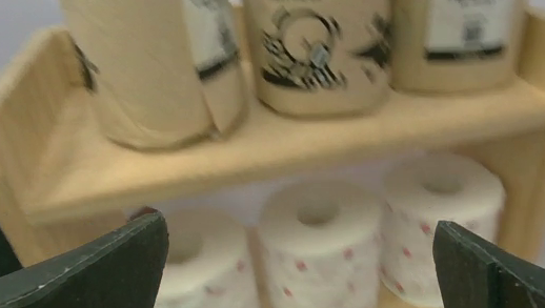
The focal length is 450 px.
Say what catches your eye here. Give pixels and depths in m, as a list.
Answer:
- shelf (296,148): 0.296 m

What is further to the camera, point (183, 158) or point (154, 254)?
point (183, 158)

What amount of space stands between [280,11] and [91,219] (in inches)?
7.47

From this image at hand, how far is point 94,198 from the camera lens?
28.0cm

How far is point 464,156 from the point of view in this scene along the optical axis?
44.3 centimetres

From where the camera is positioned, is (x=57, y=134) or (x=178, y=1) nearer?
(x=178, y=1)

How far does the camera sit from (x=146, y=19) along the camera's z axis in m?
0.267

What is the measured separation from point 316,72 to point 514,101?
15.0cm

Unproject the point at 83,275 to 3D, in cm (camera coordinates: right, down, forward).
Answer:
(-4.1, 2.7, 10.1)

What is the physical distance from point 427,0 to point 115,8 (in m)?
0.193

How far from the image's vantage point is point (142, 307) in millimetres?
132

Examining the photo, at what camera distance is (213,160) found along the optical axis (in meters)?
0.296

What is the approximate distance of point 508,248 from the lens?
41.4 cm

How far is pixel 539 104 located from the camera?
311 mm

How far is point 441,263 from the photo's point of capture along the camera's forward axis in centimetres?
13.3

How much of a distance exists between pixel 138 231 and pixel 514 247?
38.7 centimetres

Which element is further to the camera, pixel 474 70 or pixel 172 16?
pixel 474 70

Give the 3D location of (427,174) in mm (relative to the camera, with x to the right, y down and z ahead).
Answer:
(147, 20, 416)
